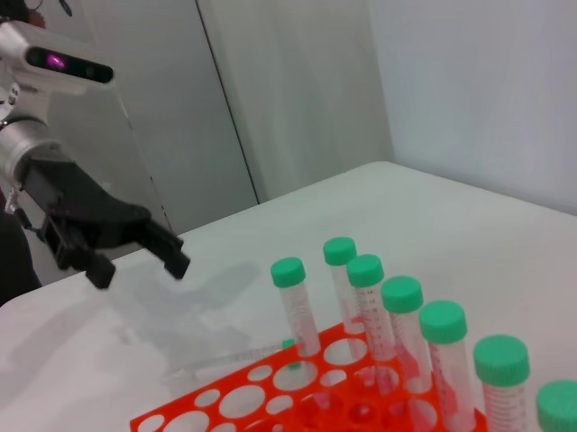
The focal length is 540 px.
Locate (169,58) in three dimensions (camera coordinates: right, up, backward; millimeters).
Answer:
(-440, 557, -1924)

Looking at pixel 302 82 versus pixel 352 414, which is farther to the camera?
pixel 302 82

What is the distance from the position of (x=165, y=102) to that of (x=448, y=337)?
184.9 centimetres

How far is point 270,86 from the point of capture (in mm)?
1608

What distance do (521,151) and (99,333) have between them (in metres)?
0.503

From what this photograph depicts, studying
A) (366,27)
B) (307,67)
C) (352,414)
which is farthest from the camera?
(307,67)

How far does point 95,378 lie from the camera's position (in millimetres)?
500

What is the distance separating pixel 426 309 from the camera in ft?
0.891

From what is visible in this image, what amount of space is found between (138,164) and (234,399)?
1723 mm

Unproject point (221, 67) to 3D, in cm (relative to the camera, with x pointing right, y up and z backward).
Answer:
(-25.8, 52.7, -192.6)

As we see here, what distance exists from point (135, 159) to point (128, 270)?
136.0 centimetres

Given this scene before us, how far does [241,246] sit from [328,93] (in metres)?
0.696

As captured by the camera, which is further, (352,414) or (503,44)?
(503,44)

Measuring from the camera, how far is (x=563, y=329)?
41.7 cm

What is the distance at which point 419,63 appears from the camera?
72.5 cm

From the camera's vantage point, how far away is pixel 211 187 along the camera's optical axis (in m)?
2.114

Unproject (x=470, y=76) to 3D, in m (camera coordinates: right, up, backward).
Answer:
(0.207, 0.167, -0.649)

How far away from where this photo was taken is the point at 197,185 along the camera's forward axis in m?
2.095

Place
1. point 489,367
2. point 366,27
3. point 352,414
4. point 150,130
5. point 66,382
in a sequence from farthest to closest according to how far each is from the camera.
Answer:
1. point 150,130
2. point 366,27
3. point 66,382
4. point 352,414
5. point 489,367

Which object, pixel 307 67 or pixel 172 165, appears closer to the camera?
pixel 307 67

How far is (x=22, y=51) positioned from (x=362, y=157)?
3.063 feet

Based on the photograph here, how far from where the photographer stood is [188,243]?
0.753 metres

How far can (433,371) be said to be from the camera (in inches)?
11.16
